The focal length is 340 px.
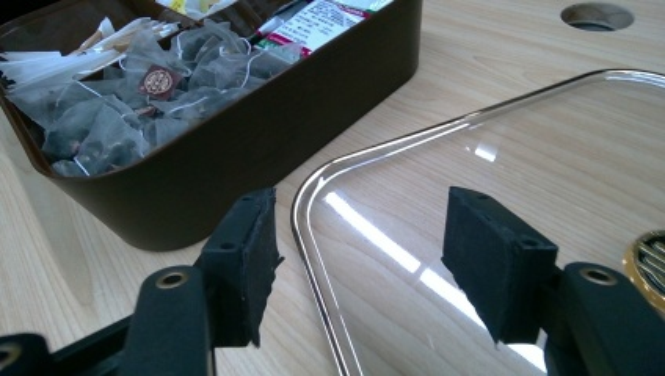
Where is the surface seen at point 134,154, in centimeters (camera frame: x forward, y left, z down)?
(15.6, 9.1, -1.5)

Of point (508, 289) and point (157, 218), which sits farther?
point (157, 218)

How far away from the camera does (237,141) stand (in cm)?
16.7

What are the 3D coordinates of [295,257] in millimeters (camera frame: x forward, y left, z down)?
(173, 18, 36)

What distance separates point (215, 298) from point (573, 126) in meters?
0.224

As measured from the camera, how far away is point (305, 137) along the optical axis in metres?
0.201

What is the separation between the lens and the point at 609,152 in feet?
0.616

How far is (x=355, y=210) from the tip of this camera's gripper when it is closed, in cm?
7.4

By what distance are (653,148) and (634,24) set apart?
0.140m

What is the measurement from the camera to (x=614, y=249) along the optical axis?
0.153 meters

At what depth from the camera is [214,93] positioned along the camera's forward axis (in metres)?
0.178

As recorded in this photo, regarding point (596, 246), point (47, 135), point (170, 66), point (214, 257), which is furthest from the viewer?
point (170, 66)

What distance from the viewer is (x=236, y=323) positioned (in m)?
0.071

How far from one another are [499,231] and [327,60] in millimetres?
138

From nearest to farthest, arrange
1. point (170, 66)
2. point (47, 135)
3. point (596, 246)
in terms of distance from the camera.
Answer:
point (596, 246)
point (47, 135)
point (170, 66)

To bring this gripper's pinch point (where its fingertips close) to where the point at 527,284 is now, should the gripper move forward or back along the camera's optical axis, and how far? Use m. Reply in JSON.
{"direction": "back", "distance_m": 0.043}

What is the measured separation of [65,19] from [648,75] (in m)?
0.443

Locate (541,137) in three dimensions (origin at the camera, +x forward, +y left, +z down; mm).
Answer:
(201, -125, -30)

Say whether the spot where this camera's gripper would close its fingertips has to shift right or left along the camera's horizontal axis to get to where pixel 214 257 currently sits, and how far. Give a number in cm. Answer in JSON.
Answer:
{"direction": "left", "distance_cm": 3.3}

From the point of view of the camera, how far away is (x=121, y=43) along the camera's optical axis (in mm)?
237

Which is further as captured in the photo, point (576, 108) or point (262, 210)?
point (576, 108)

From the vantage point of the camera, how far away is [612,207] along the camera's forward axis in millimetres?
167

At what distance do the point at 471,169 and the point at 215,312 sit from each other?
165 millimetres

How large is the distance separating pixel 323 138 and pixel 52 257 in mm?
172

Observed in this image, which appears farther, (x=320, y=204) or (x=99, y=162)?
(x=320, y=204)

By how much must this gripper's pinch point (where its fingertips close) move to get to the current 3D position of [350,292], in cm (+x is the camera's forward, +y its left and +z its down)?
(4.6, 0.0, 4.2)

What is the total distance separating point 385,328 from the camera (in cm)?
14.6
